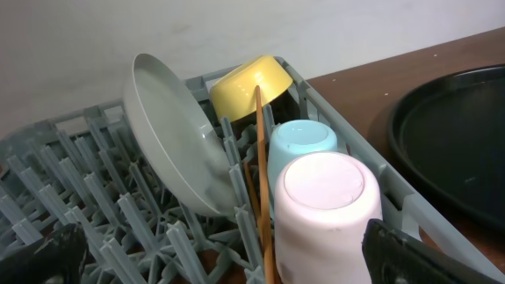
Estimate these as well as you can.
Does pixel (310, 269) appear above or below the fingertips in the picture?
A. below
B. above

A

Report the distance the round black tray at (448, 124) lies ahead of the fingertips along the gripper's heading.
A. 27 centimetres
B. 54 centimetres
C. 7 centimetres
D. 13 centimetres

A

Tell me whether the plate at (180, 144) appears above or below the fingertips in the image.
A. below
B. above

B

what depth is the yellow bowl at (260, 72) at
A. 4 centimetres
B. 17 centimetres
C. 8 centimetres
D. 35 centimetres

D

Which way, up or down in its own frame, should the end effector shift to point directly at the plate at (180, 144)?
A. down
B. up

A

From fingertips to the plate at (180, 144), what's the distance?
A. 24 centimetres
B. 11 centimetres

A

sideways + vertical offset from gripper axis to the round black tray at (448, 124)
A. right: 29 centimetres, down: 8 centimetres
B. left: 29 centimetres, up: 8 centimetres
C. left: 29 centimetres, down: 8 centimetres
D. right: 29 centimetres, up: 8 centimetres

A

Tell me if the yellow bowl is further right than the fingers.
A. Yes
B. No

A

